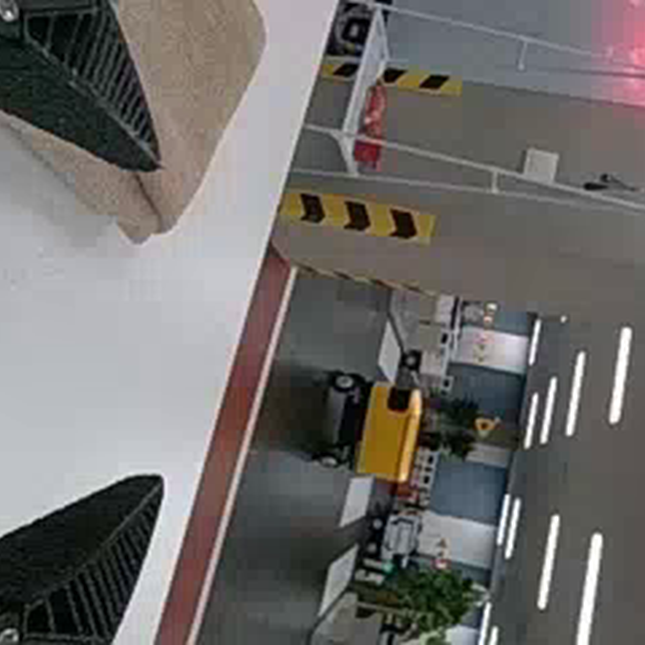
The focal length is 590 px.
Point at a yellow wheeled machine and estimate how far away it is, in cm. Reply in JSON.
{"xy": [372, 409], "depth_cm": 452.9}
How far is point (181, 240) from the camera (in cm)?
45.6
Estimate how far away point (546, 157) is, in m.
2.286
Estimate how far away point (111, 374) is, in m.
0.399
